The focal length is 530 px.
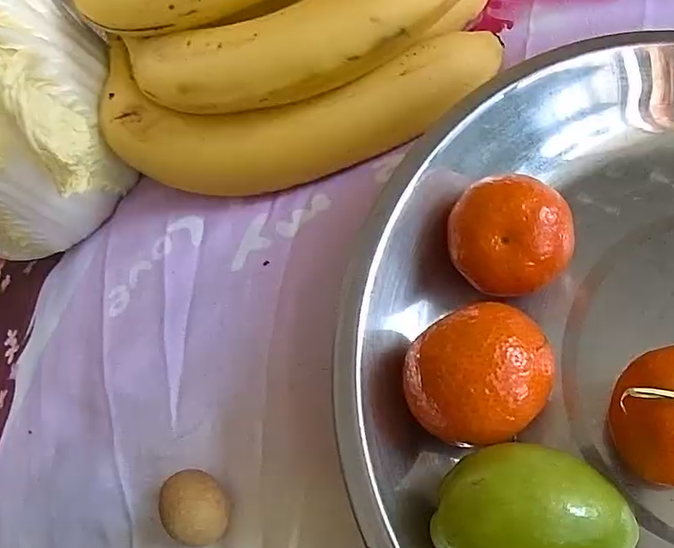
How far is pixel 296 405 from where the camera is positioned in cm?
17.4

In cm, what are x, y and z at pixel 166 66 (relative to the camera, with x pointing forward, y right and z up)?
(19.0, -6.9, 8.4)

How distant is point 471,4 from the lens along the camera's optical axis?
216mm

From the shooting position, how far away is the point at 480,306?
13.5cm

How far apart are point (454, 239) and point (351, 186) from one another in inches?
2.66

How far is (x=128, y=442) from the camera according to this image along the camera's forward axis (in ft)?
0.64

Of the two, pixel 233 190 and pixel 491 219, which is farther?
pixel 233 190

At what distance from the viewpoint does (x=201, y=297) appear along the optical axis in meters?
0.21

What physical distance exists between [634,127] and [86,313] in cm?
24.7

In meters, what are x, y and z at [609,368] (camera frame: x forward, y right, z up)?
(0.140, 0.081, -0.026)

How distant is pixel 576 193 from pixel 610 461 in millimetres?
92

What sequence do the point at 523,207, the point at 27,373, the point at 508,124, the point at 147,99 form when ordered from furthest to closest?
1. the point at 27,373
2. the point at 147,99
3. the point at 508,124
4. the point at 523,207

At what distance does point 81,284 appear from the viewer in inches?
9.82

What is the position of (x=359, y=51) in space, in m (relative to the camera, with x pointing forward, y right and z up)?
(0.181, 0.004, 0.082)

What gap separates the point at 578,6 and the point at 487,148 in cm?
12.8

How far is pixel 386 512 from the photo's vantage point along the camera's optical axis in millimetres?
119

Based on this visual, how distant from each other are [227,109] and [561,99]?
122 millimetres

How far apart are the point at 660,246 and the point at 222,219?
17.2cm

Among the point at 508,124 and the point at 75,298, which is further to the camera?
the point at 75,298

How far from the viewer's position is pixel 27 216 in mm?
215

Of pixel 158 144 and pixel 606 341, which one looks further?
pixel 158 144

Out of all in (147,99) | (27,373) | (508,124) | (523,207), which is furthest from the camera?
(27,373)

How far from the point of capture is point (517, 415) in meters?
0.12
